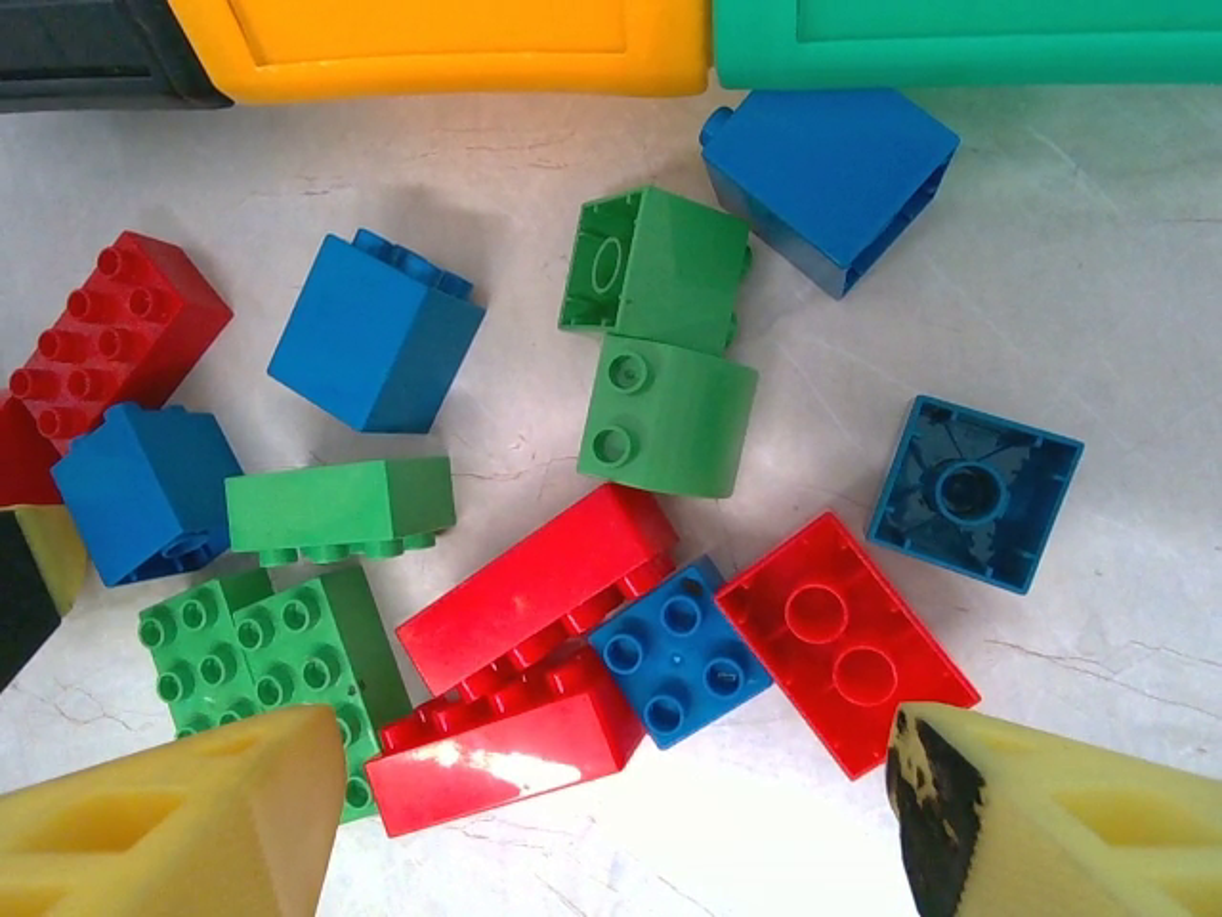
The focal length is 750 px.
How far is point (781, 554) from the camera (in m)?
0.161
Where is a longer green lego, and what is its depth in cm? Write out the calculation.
Location: (379, 511)
Edges: (229, 525), (453, 502)
Apparent size = sqrt((453 - 229)^2 + (525 - 502)^2) = 225 px
Physical size ≈ 5.6 cm
Distance from the camera = focal length * physical size / apparent size = 750 * 5.6 / 225 = 18.7 cm
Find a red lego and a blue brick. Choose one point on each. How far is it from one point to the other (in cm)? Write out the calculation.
Red lego: pixel (833, 631), depth ≈ 15.8 cm
Blue brick: pixel (978, 482), depth ≈ 15.4 cm
Offset in the image plane ≈ 4.3 cm
Depth offset = 15.8 - 15.4 = 0.4 cm
Straight-line distance = sqrt(offset in the image plane^2 + depth offset^2) = sqrt(4.3^2 + 0.4^2) = 4.3 cm
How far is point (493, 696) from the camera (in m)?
0.174
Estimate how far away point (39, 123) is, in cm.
24.8
